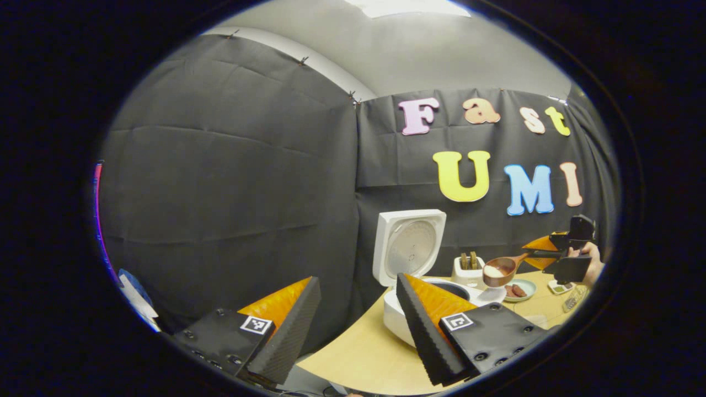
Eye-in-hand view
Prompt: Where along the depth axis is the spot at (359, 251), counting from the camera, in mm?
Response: 1119 mm

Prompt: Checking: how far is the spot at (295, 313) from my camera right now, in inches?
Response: 3.3 in

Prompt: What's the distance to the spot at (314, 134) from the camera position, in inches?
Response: 35.2 in

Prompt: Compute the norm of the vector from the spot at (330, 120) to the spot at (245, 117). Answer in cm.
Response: 58.7 cm

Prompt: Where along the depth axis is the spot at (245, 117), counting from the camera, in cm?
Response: 53.2 cm

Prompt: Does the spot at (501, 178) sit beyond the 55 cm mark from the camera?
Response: yes

